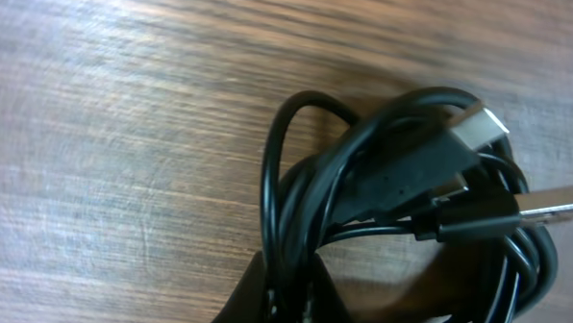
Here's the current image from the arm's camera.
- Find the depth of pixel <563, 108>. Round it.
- It's 9 cm away.
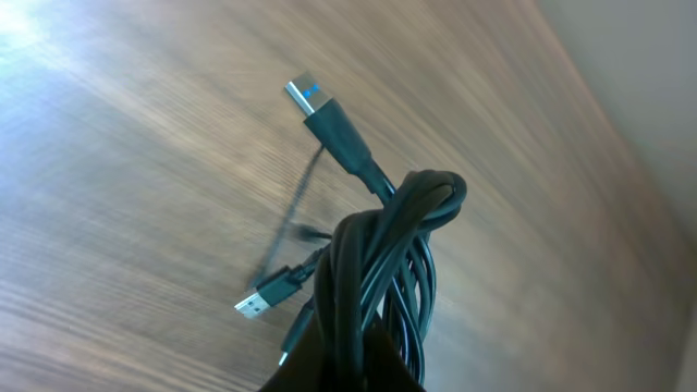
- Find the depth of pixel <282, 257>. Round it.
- It's 28 cm away.
